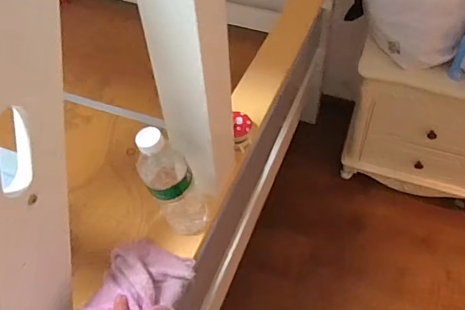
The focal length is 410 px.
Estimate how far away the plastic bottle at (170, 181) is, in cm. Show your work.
Edge pixels: (140, 129), (202, 231)
True size ≈ 17.1 cm
Apparent size = √((202 − 140)² + (231 − 129)²) = 119 px
Distance from the camera = focal length × true size / apparent size = 410 × 17.1 / 119 = 58.9 cm
